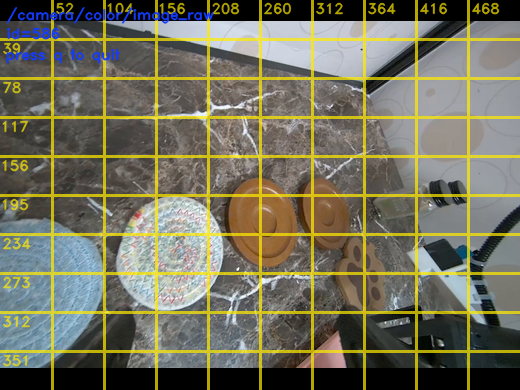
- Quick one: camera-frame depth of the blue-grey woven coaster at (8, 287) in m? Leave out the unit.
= 0.151
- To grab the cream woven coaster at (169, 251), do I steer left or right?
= left
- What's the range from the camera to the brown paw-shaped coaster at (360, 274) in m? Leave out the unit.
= 0.343
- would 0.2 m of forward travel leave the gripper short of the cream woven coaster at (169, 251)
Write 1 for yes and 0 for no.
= 0
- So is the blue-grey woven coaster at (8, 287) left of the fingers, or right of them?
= left
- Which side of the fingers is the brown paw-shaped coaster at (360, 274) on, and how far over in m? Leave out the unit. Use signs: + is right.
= +0.207
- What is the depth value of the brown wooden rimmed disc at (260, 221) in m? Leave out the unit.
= 0.273
